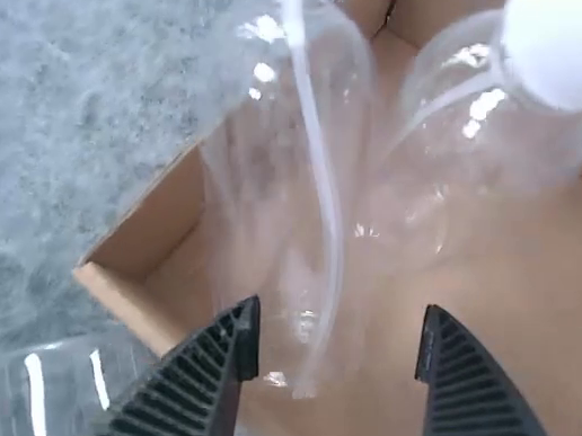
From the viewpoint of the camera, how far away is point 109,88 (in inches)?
7.42

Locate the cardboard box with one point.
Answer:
(135, 287)

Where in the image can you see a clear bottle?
(293, 192)

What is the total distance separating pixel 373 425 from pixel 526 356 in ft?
0.195

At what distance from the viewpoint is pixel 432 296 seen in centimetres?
17.5

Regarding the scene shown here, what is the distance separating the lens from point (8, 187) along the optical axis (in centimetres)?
17.3

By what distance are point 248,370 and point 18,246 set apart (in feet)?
0.324

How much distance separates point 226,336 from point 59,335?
0.080 m

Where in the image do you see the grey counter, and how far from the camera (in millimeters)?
[58,103], 185 millimeters

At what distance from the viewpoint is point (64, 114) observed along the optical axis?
0.602 feet

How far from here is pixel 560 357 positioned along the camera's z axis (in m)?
0.173

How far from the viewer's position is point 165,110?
0.188 metres

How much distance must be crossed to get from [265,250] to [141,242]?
4.3 centimetres

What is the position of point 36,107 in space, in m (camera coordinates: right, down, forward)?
(-0.088, -0.038, 0.183)

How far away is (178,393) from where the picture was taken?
3.51 inches

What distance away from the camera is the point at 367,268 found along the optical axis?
6.90 inches

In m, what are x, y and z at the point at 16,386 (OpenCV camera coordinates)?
(-0.082, 0.051, 0.155)
